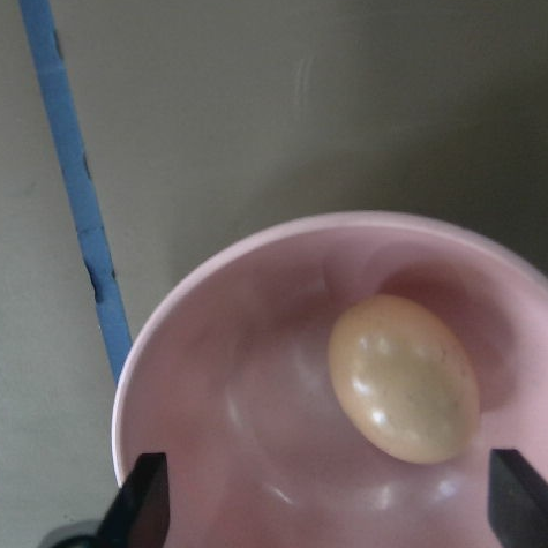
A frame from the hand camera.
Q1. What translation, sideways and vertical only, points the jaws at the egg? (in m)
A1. 0.023 meters to the right and 0.025 meters up, roughly.

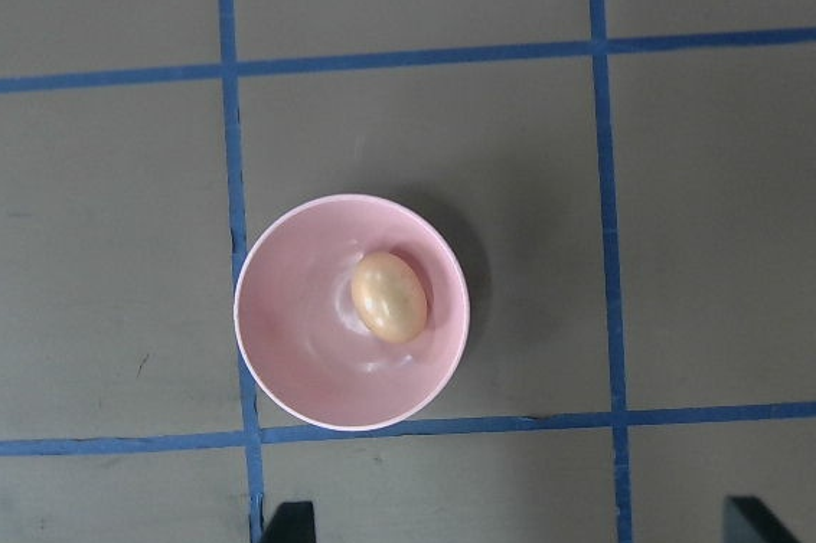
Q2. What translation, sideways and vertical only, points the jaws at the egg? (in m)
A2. 0.056 meters to the left and 0.019 meters up, roughly.

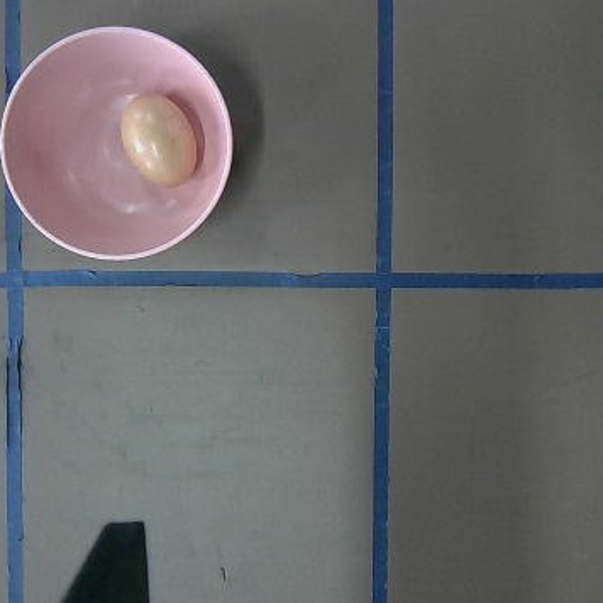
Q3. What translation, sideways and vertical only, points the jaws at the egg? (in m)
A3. 0.111 meters to the left and 0.101 meters up, roughly.

